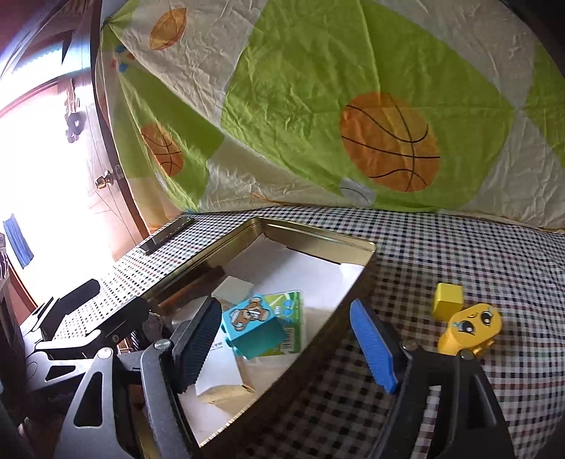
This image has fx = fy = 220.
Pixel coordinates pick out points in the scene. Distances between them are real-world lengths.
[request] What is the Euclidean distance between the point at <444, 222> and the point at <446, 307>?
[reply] 0.205m
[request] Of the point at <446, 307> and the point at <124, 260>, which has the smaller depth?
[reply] The point at <446, 307>
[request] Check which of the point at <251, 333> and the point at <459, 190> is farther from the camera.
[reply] The point at <459, 190>
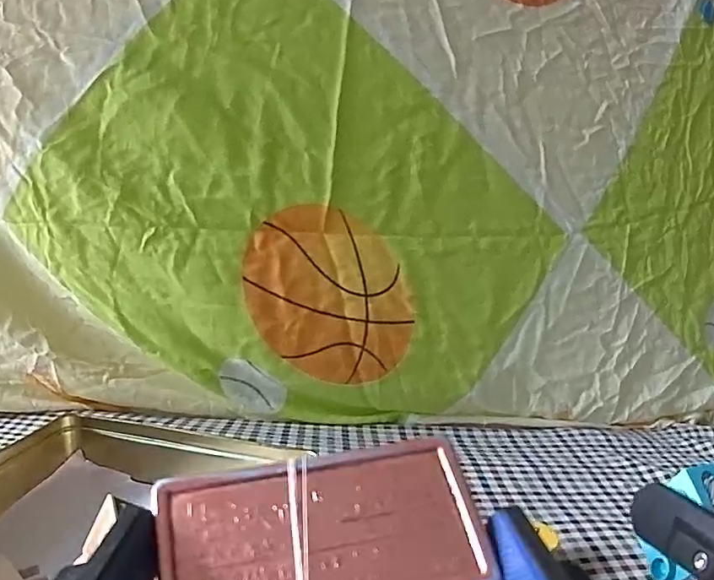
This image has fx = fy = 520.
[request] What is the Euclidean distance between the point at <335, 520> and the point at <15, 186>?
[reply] 0.444m
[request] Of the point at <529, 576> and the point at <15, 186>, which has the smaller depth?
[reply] The point at <529, 576>
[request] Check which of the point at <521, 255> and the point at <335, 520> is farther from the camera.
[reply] The point at <521, 255>
